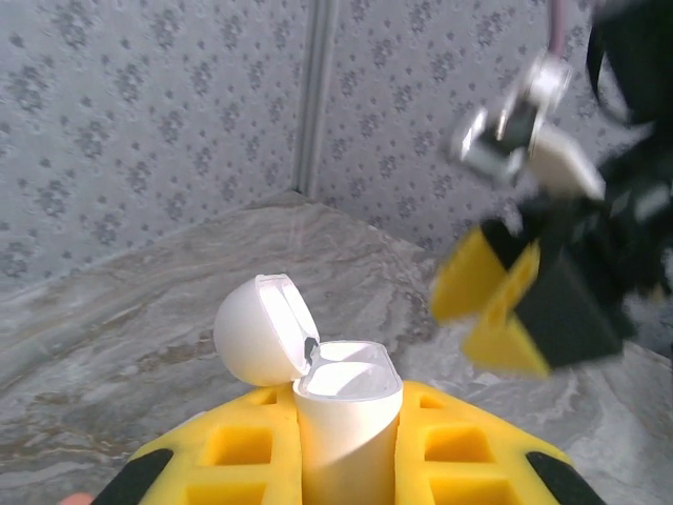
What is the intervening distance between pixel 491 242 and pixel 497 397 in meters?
0.343

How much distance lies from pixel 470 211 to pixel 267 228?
35.9 centimetres

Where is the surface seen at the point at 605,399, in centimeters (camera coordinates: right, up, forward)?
(32.6, -17.6, 49.1)

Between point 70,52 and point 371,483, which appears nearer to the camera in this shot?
point 371,483

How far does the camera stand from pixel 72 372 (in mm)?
413

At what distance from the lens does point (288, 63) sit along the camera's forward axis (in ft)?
2.463

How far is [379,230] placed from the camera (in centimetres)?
76.7

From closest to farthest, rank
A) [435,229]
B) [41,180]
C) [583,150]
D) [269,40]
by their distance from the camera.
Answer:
[41,180] < [583,150] < [269,40] < [435,229]

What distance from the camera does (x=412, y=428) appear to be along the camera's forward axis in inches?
2.71

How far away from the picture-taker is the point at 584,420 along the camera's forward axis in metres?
0.460

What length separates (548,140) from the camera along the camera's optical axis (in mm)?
201

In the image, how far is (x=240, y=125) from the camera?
71.6cm

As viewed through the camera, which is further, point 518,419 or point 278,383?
point 518,419

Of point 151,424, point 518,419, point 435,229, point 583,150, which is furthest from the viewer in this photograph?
point 435,229

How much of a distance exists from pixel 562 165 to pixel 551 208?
2.4 cm

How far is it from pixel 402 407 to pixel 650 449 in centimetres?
52.3

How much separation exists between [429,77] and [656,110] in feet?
1.793

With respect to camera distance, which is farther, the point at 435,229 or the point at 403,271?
the point at 435,229

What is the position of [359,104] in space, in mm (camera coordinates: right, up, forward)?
(47, 281, 782)

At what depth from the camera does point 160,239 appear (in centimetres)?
63.6

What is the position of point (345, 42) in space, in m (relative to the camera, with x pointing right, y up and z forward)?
(0.020, 0.384, 0.751)

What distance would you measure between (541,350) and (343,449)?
0.144 m

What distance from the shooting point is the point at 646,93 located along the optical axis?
0.192 m
